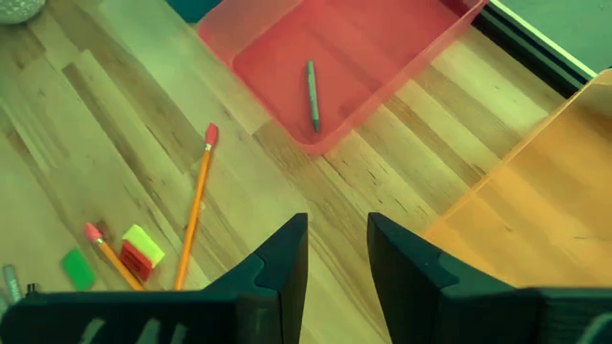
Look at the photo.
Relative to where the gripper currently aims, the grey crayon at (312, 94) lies 12mm left and 17mm up.
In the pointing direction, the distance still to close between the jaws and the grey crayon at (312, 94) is 263mm.
